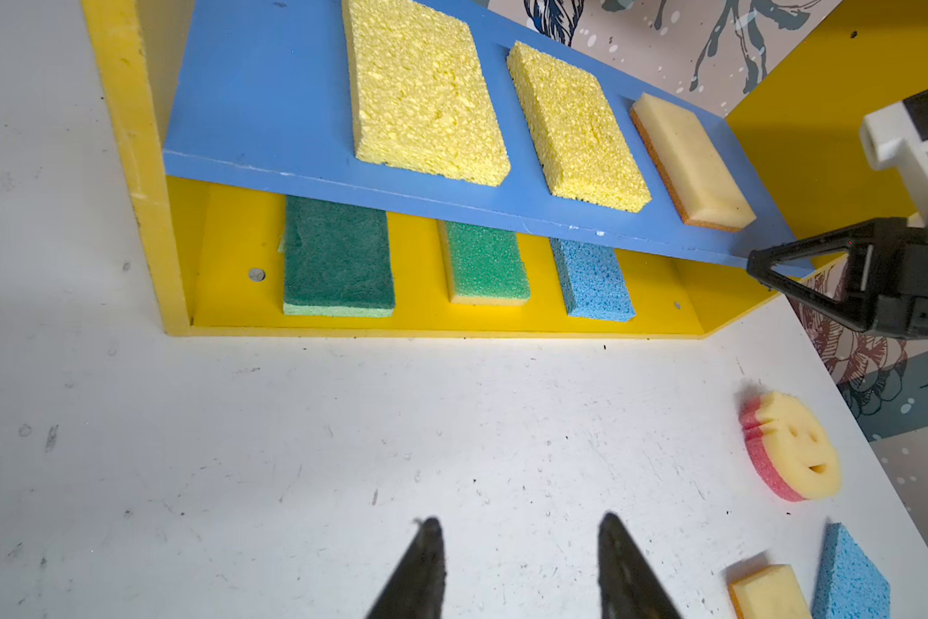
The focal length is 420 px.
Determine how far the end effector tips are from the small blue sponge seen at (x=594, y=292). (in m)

approximately 0.332 m

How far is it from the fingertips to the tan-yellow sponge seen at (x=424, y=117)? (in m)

approximately 0.178 m

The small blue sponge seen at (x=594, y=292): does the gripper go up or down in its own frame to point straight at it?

down

